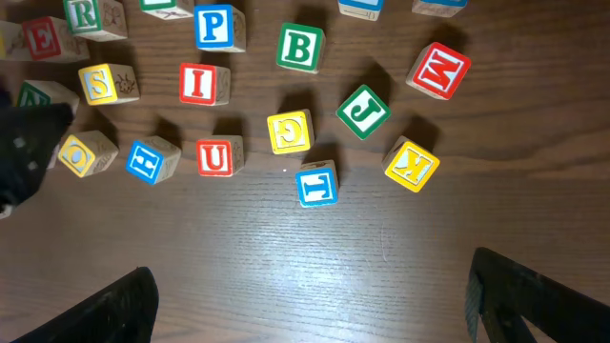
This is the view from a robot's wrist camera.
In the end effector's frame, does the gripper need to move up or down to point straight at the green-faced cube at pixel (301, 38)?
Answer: up
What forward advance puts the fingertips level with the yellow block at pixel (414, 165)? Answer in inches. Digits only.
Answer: 5.5
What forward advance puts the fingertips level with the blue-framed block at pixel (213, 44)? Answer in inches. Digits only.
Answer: 7.0
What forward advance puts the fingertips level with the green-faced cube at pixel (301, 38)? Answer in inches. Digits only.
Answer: 6.7
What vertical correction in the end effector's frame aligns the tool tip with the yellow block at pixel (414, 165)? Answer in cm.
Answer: down 2.1
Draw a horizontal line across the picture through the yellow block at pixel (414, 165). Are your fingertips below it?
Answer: yes
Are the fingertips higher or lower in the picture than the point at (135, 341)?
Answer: higher
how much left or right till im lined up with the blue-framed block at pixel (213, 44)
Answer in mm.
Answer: left 68
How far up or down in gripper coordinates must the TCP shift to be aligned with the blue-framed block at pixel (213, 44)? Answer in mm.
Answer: up 61
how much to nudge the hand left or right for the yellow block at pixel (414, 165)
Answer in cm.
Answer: right 8.3
